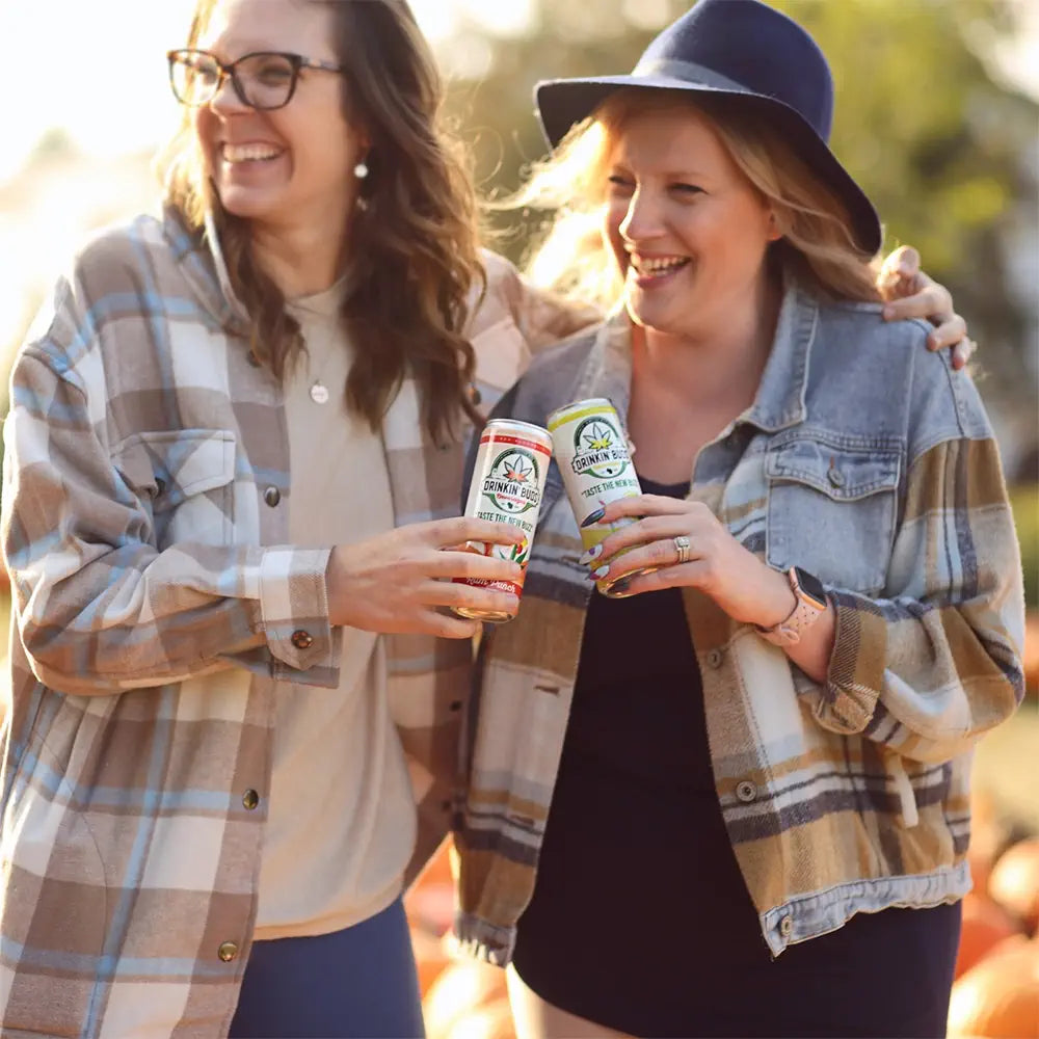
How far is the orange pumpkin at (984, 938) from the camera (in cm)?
425.4
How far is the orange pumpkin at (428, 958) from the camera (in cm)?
421.9
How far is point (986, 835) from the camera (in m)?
4.922
